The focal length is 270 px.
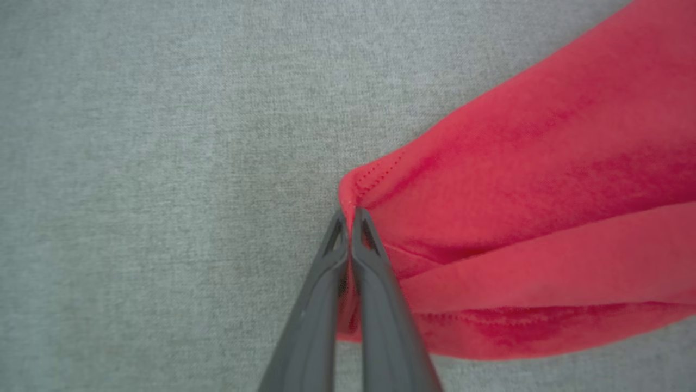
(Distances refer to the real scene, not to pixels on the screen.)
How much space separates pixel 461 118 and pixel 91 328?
0.507ft

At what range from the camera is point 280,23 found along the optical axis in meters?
0.116

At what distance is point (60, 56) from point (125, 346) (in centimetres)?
12.7

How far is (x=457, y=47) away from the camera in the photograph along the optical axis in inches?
4.58

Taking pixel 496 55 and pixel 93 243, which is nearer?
pixel 93 243

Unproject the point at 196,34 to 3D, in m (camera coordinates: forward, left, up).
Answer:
(0.113, 0.065, 0.067)

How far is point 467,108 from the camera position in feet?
0.325

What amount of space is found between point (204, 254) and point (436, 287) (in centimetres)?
8.1

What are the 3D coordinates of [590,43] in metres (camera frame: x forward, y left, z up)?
(0.105, -0.101, 0.060)

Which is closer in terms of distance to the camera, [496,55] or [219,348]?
[219,348]

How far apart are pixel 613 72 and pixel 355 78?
106 millimetres

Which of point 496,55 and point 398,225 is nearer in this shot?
point 398,225

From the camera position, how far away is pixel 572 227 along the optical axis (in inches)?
3.81

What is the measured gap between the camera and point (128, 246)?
9.5 centimetres

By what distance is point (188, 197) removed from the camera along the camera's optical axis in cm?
9.9

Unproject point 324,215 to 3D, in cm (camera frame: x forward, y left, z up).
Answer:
(9.9, 0.8, -1.0)

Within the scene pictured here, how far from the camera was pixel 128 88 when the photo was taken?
107 millimetres

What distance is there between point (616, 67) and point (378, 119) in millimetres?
101

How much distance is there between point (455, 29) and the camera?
0.118 metres

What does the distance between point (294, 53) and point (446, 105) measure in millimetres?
67

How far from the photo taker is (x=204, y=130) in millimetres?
104
